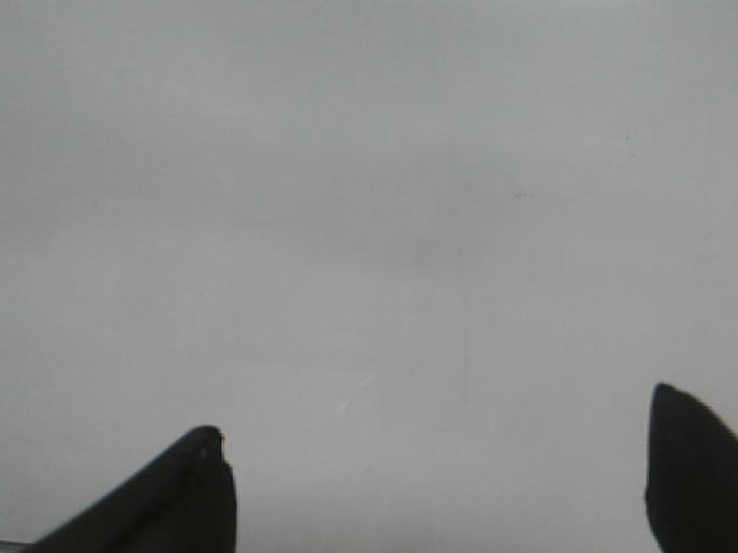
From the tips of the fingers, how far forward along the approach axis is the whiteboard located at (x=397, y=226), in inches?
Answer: 8.9 inches
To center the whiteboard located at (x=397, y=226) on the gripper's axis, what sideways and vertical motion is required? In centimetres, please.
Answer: 2.2 centimetres left and 2.2 centimetres down
